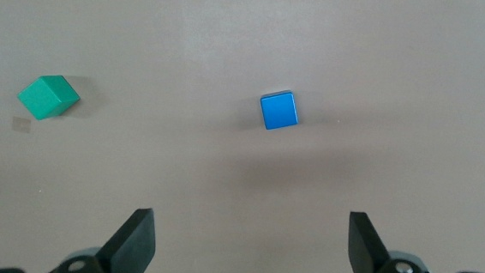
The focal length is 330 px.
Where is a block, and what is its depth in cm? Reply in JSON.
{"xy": [48, 96], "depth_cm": 49.4}
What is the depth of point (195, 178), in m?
0.563
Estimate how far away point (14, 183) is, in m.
0.559
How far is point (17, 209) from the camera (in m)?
0.565
